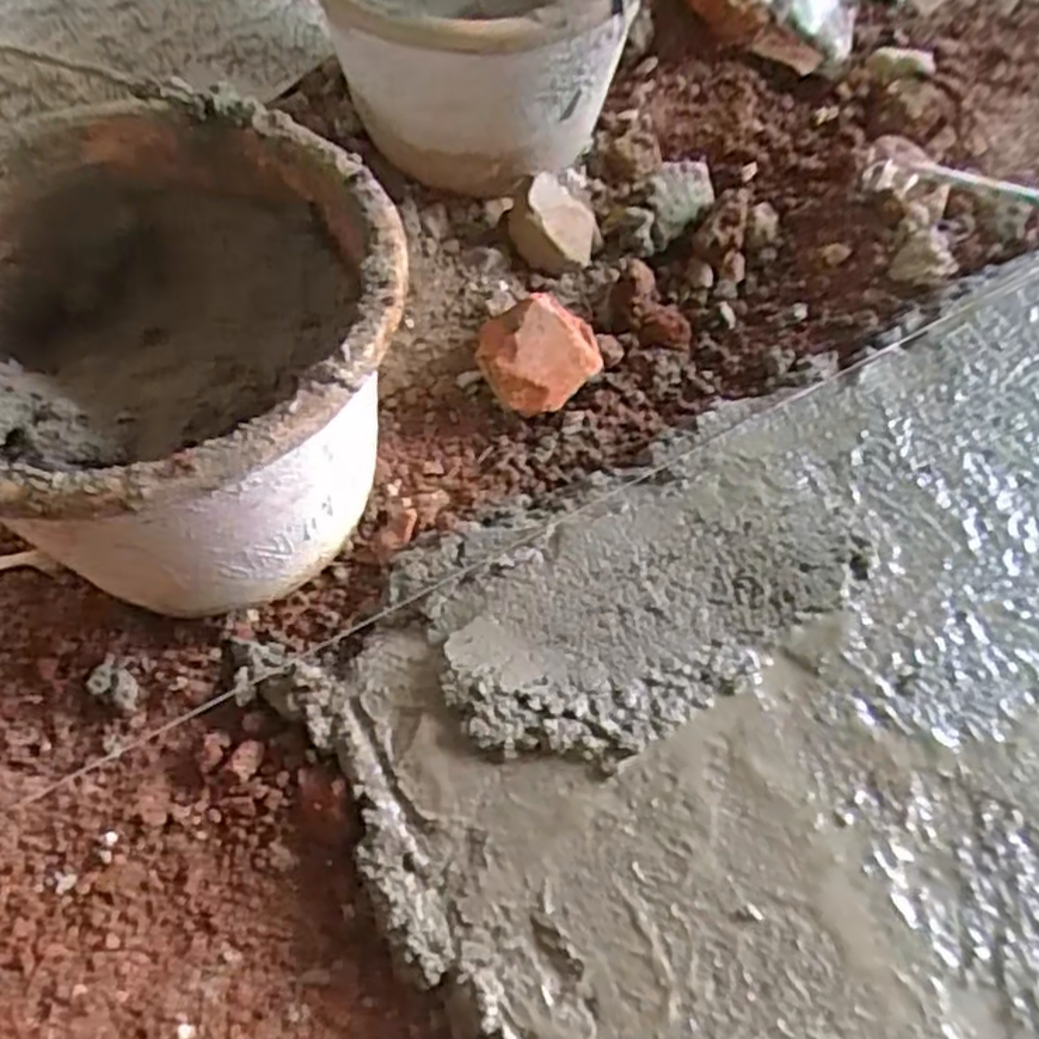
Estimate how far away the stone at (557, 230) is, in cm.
66.6
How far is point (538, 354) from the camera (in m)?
0.595
